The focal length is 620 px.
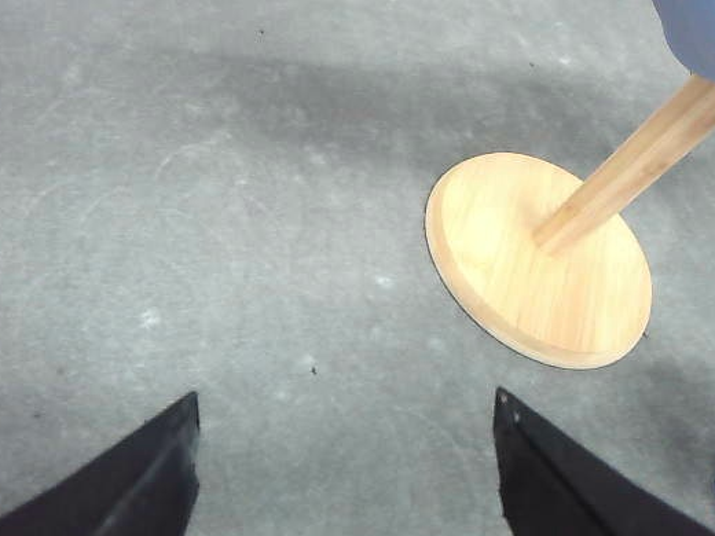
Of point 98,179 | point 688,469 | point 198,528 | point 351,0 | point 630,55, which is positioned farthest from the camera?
point 630,55

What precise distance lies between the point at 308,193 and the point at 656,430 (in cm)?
23.9

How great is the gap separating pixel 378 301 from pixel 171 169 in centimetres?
13.4

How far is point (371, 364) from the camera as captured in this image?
0.317 meters

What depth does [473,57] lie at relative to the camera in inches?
19.63

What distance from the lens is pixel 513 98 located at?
487mm

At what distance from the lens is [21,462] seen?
0.241m

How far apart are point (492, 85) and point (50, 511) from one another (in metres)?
0.468

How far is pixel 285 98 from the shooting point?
1.309 ft

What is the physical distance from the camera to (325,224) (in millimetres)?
355

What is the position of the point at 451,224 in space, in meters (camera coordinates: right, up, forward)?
(0.056, 0.026, 0.373)

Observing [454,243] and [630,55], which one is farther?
[630,55]

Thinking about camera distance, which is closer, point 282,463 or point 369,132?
point 282,463

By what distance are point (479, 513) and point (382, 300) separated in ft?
0.379

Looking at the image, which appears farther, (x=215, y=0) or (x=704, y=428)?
(x=215, y=0)

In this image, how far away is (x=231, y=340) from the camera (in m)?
0.298

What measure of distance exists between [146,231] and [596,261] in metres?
0.269

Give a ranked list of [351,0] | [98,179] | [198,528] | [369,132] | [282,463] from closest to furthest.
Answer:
[198,528], [282,463], [98,179], [369,132], [351,0]

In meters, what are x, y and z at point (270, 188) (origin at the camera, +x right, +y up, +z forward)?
(-0.050, 0.045, 0.355)

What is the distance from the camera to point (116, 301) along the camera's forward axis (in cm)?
28.8

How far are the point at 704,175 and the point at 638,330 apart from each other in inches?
8.39

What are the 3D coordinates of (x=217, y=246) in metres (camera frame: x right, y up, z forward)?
(-0.073, 0.011, 0.323)

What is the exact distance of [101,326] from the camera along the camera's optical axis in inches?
11.02
